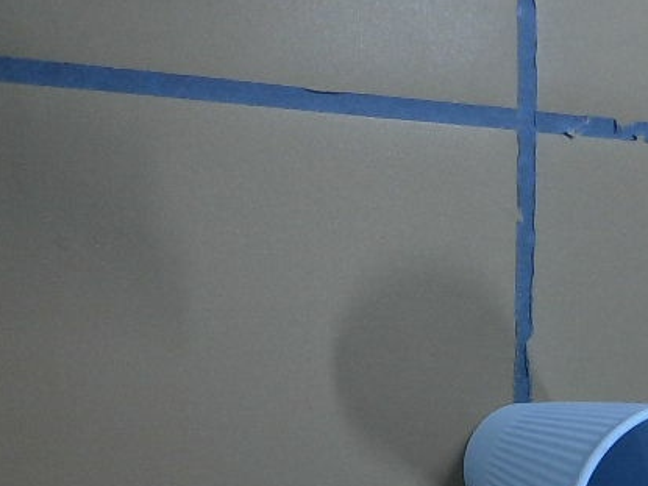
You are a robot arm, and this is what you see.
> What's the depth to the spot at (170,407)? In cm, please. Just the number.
29.1
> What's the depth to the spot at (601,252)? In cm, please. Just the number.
33.8
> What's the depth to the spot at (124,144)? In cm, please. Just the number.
29.8
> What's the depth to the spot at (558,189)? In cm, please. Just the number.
33.6
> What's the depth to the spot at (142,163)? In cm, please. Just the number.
29.8
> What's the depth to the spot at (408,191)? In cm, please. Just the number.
32.1
